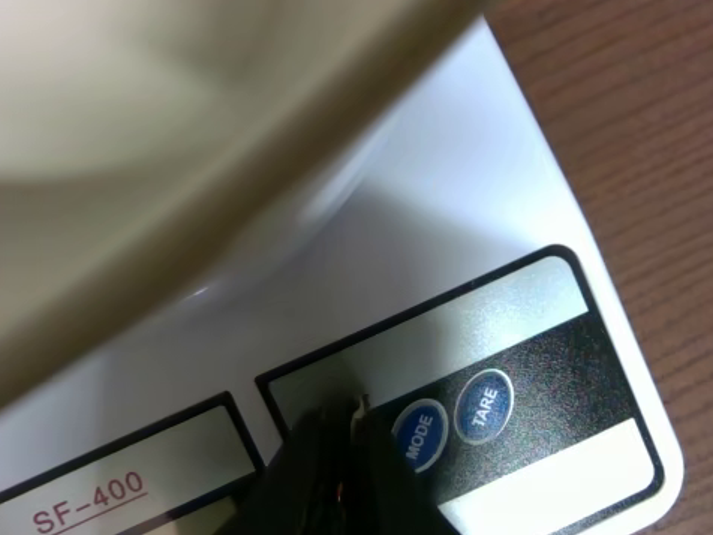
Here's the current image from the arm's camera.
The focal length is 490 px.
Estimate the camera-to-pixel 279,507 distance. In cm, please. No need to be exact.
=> 6 cm
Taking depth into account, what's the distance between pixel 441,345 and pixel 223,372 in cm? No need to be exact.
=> 4 cm
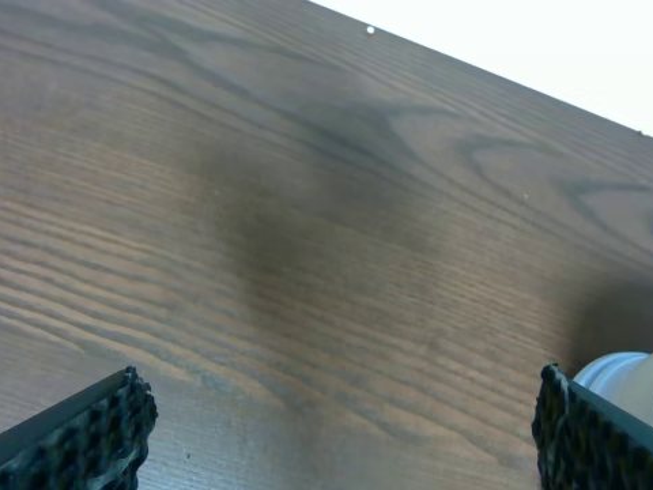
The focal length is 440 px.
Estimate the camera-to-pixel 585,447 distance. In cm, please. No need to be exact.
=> 8 cm
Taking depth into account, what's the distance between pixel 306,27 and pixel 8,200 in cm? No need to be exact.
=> 28 cm
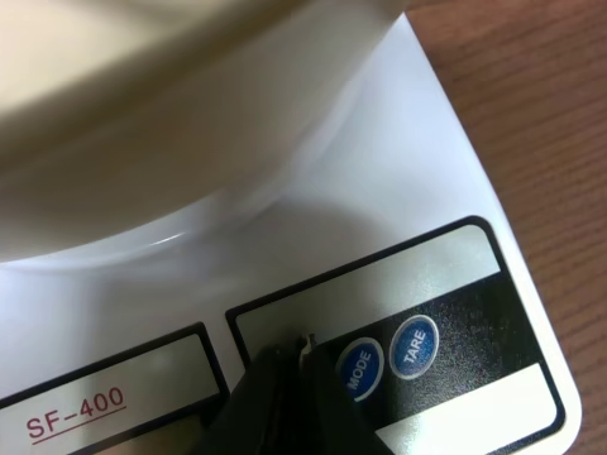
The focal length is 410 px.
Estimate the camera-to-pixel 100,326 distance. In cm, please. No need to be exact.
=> 10 cm
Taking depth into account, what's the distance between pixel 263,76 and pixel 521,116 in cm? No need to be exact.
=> 8 cm
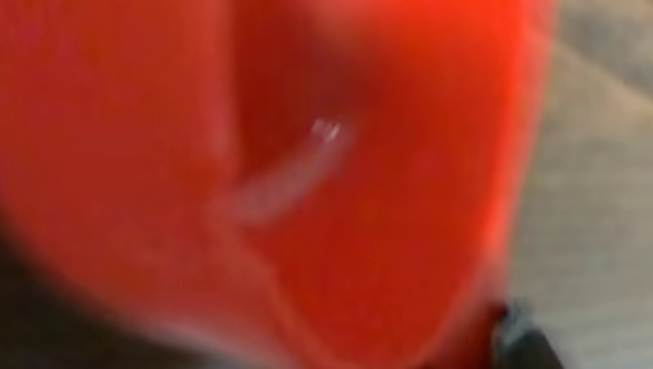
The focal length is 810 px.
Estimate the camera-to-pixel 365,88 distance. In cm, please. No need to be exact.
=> 10 cm
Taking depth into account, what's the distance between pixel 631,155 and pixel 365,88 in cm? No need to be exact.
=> 6 cm
